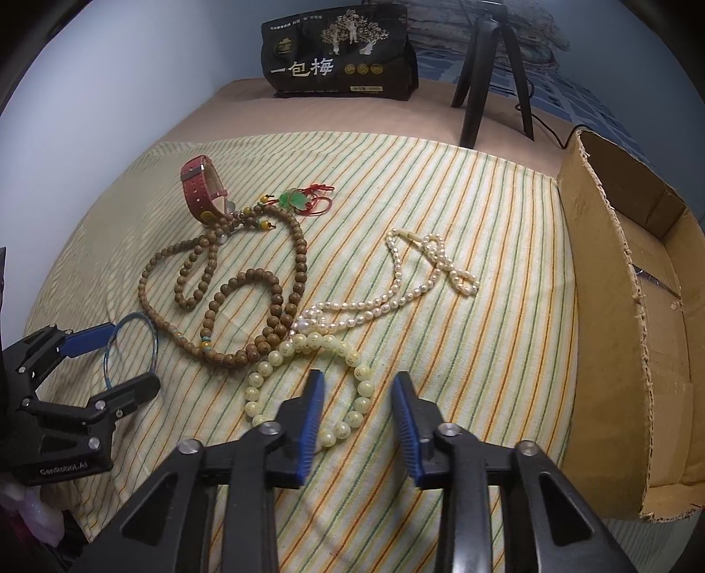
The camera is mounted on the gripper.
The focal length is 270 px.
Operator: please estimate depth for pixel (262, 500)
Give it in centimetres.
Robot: around 4.9 cm
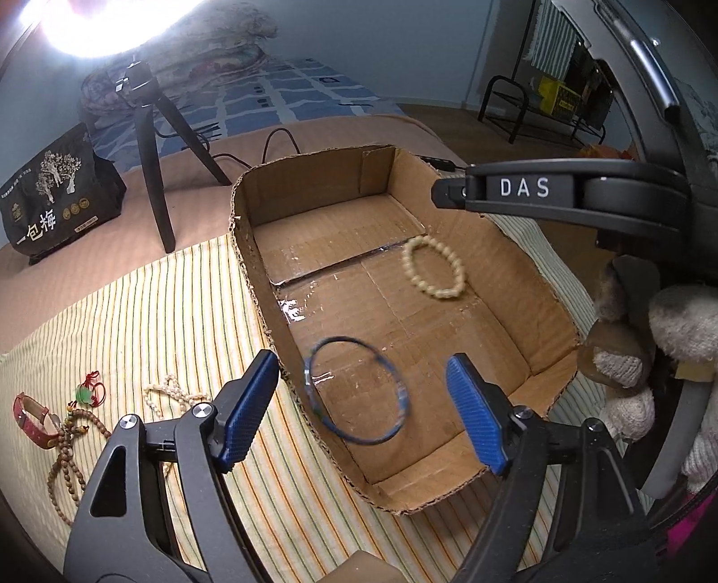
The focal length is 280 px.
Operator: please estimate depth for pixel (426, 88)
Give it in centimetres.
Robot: around 143.7 cm
